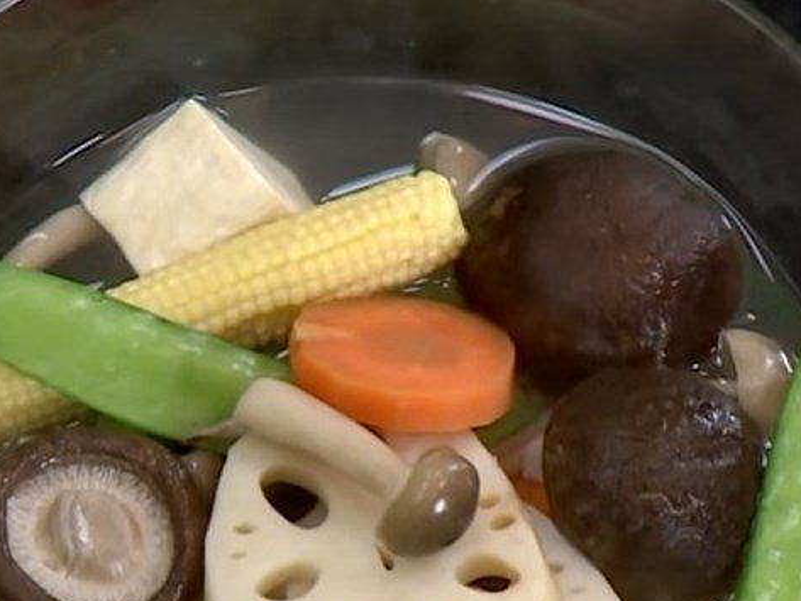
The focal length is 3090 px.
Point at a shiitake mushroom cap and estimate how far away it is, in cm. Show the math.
Location: (600, 261)
Opposite edges: (471, 237), (739, 288)
Size in pixels = √((739 − 471)² + (288 − 237)²) = 273 px
Real size ≈ 4.2 cm
Depth = focal length × real size / size in pixels = 3090 × 4.2 / 273 = 47.5 cm
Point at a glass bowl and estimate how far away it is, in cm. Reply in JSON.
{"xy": [297, 31], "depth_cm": 52.3}
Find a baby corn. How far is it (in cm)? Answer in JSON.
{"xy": [210, 305], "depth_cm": 48.4}
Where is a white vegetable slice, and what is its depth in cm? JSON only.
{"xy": [373, 598], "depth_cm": 45.4}
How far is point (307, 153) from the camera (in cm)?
52.5
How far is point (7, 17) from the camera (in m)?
0.499
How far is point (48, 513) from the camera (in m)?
0.463
